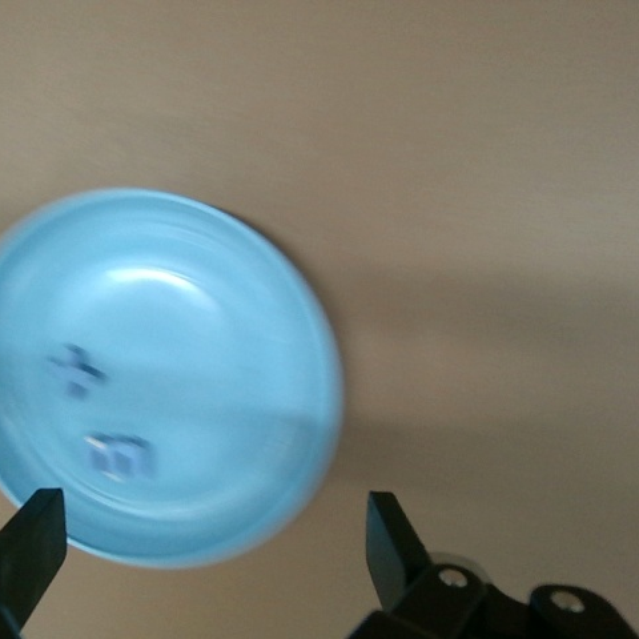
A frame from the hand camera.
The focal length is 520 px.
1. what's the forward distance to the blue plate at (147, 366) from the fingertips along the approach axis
Approx. 11.9 cm.
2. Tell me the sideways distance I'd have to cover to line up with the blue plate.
4.5 cm to the left.
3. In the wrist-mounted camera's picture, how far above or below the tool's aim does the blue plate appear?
2.9 cm up.
